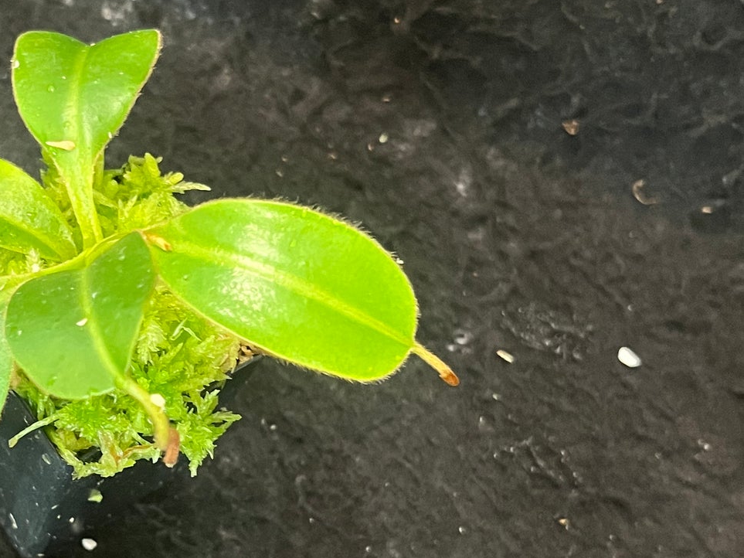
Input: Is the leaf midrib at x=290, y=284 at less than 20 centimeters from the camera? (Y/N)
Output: N
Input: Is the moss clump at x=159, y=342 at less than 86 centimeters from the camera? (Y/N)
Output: Y
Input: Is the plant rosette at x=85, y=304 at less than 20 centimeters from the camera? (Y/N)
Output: N
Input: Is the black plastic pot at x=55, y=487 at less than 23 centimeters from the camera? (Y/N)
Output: N
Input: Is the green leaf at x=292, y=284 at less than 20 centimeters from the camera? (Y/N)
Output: N
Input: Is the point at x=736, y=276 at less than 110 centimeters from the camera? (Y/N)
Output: Y
